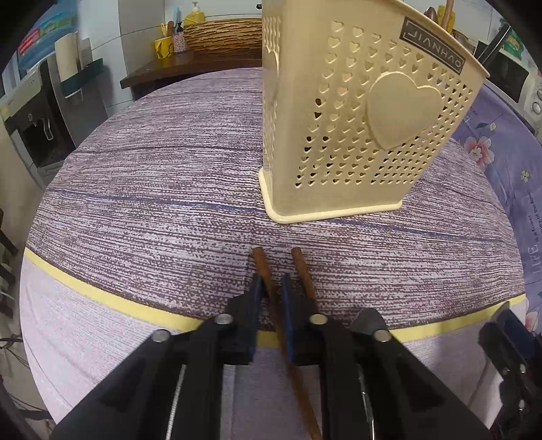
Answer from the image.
### Need depth of pixel (159, 226) from the camera. [cm]
14.7 cm

### Of the two, pixel (109, 128) and pixel (169, 245), which is closest to the camera?
pixel (169, 245)

### Estimate, in the real 3D scene, the distance from pixel (338, 223) to pixel (233, 231). [cm]
8.2 cm

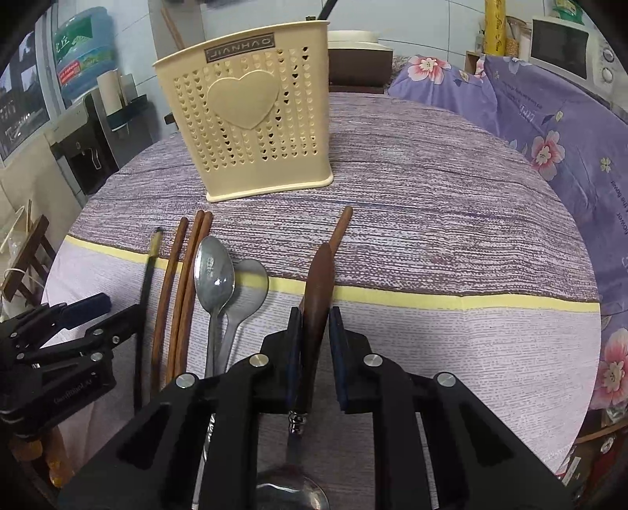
### Need depth of pixel (258, 166) from the camera. [cm]
21.0 cm

### Of the two, pixel (225, 259) and pixel (477, 386), which is closest to the camera?
pixel (477, 386)

### Estimate, in the real 3D scene, the distance from pixel (294, 113) to pixel (258, 166). [cm]
6.2 cm

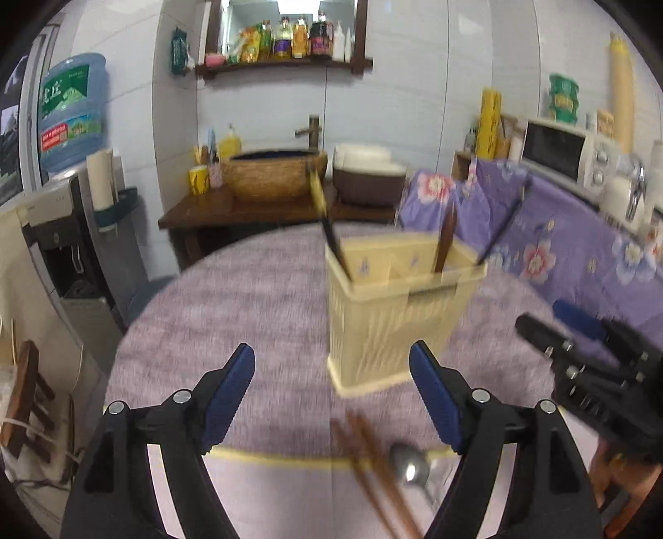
### Need depth of pixel (388, 451) from the camera. [cm]
21.1 cm

### Of the two, pixel (335, 358) and pixel (469, 353), which is closest to the camera?
pixel (335, 358)

### Estimate, in the real 3D scene, the distance from pixel (335, 358) to pixel (447, 108). [cm]
132.2 cm

